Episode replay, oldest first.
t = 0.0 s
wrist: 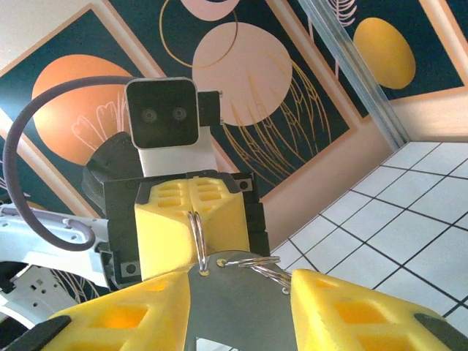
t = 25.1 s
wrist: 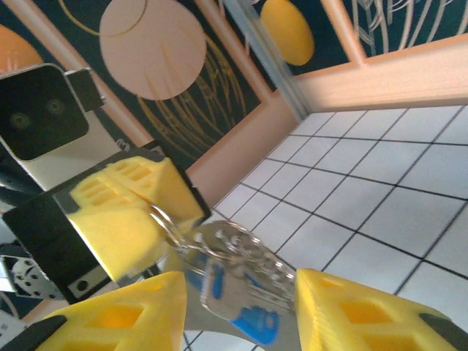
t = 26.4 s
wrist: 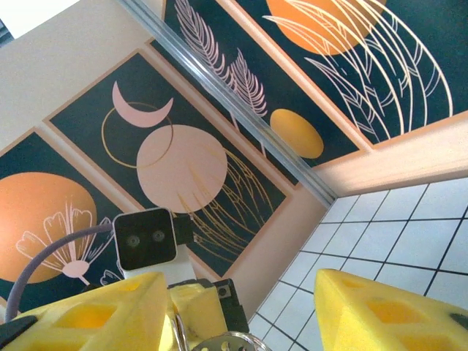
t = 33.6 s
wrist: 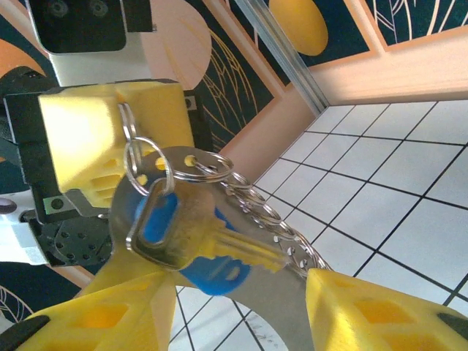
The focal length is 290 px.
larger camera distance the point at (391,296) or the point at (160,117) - The point at (160,117).
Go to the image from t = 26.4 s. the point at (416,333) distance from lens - 5.7 cm.
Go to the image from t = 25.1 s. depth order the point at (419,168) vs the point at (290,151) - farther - The point at (290,151).
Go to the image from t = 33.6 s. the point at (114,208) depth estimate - 8.6 cm.
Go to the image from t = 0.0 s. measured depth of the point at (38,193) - 70.4 cm.
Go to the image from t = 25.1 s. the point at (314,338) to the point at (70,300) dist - 14.8 cm.
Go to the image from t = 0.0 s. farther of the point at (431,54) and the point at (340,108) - The point at (340,108).
